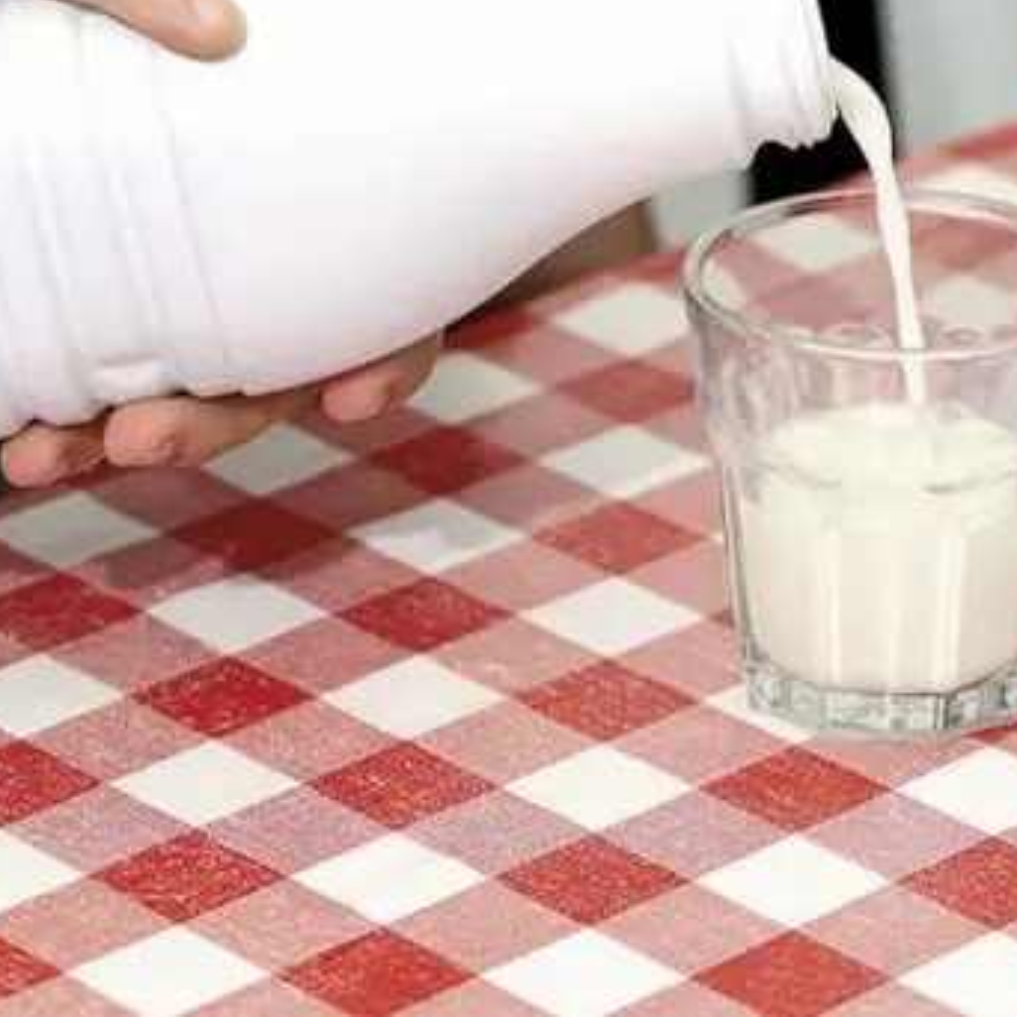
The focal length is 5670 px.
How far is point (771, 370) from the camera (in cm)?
99.0
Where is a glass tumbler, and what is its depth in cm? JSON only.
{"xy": [899, 453], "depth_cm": 98.5}
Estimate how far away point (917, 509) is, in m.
0.982
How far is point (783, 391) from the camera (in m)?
0.992
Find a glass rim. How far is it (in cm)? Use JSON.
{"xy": [911, 206], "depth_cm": 104.1}
